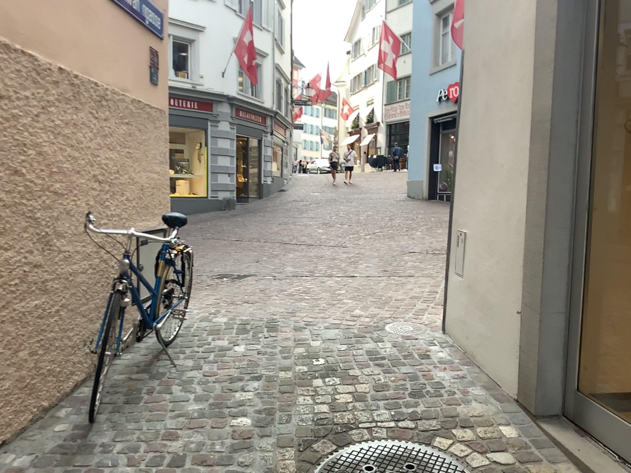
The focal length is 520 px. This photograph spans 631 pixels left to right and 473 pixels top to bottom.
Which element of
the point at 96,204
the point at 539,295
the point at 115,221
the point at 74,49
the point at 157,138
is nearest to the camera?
the point at 539,295

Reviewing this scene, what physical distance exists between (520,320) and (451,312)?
97 cm

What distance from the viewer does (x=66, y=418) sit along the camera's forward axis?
2.60 meters

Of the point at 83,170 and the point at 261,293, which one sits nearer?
the point at 83,170

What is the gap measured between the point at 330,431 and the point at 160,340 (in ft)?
4.79

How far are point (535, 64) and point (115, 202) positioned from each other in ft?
8.60

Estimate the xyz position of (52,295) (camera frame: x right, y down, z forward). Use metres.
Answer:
(-1.35, 0.31, 2.74)

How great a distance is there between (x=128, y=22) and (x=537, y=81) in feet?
8.92

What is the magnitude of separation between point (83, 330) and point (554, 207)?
265cm

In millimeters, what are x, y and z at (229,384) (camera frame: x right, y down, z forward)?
(-464, 844, 2990)

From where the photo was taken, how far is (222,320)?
409cm

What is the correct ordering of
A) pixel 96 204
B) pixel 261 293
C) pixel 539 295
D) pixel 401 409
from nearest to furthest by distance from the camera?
pixel 539 295
pixel 401 409
pixel 96 204
pixel 261 293

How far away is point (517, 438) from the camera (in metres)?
2.38

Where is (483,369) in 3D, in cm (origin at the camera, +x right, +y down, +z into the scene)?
(101, 78, 307)

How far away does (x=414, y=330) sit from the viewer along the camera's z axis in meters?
3.76

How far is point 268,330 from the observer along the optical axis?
3.85 meters

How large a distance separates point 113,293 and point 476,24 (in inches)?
103

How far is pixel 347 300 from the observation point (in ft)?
14.9

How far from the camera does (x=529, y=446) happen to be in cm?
232

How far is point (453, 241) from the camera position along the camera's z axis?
3551 mm

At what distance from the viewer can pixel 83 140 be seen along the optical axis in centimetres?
305

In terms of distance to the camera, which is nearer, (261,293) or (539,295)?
(539,295)
